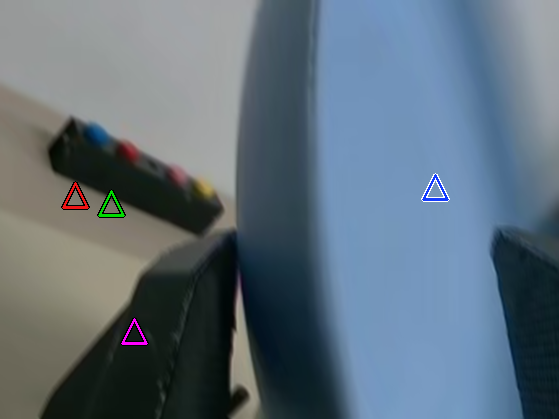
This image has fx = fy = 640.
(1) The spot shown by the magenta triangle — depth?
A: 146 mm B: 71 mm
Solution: B
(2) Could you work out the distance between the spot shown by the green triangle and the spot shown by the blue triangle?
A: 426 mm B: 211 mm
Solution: A
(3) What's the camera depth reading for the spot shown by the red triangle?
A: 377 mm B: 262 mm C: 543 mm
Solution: C
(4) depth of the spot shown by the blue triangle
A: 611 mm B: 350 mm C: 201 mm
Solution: C
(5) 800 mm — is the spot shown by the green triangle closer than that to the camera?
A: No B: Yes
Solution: B
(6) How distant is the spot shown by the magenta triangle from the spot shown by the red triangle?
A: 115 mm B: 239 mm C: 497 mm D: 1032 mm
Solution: C
